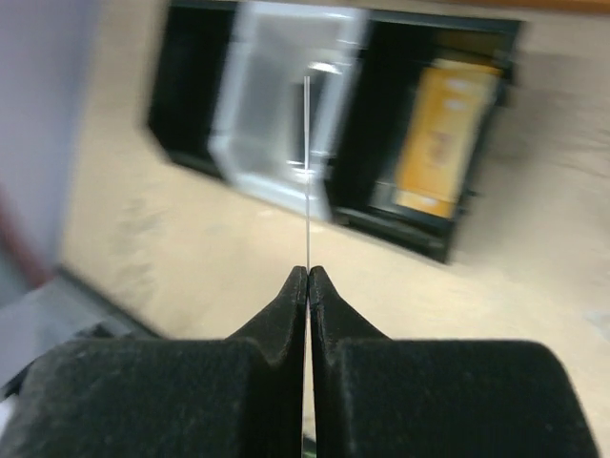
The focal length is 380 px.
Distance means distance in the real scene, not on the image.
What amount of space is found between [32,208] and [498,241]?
28.25 inches

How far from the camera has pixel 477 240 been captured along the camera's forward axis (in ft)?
1.096

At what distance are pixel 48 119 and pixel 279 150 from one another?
44.5 centimetres

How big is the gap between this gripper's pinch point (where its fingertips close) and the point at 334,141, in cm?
19.0

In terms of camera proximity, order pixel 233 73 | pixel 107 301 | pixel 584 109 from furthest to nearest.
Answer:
pixel 107 301 > pixel 233 73 > pixel 584 109

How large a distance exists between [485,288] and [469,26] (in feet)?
0.698

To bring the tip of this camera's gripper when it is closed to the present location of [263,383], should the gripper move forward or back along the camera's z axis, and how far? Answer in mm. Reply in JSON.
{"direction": "back", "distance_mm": 108}

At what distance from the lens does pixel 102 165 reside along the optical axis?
0.602m

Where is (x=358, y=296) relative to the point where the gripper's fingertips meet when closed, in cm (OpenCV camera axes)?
(5.1, 4.9, 24.3)

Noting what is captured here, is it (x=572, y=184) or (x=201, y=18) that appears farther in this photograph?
(x=201, y=18)

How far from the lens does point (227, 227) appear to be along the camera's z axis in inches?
18.76

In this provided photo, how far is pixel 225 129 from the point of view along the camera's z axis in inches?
14.53

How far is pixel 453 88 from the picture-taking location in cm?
32.3

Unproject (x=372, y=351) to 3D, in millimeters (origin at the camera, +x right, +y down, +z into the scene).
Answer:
(6, 11, 34)

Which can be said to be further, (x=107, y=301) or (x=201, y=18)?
(x=107, y=301)

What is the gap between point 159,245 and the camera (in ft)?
1.776

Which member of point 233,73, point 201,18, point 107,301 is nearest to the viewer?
point 233,73

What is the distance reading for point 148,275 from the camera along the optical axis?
0.556m

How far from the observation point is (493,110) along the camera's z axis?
0.255m

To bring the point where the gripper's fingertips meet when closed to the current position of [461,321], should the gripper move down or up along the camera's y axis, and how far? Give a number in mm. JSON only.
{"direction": "down", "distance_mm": 64}

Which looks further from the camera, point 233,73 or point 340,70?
point 233,73

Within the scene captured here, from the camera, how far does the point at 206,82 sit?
47.0cm

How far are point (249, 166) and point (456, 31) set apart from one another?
232 mm

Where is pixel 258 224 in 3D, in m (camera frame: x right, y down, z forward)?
(-0.063, -0.011, 0.452)

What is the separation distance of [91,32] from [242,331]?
716 millimetres

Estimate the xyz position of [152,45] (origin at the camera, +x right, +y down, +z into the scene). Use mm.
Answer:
(-227, -271, 531)

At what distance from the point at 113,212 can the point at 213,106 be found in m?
0.256
